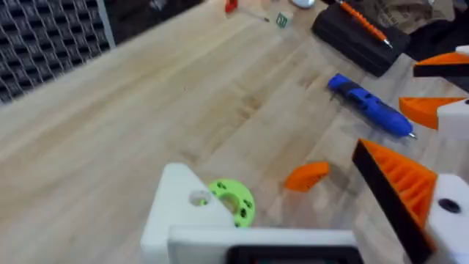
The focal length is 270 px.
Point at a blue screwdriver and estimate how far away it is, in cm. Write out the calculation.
Position in the image: (382, 114)
Edges: (330, 79), (415, 137)
Size in the image = √((415 − 330)² + (137 − 79)²) = 103 px
True size ≈ 23.5 cm
Depth = focal length × true size / size in the image = 270 × 23.5 / 103 = 61.6 cm
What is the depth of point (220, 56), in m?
0.627
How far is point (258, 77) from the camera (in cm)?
61.6
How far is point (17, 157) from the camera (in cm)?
41.6
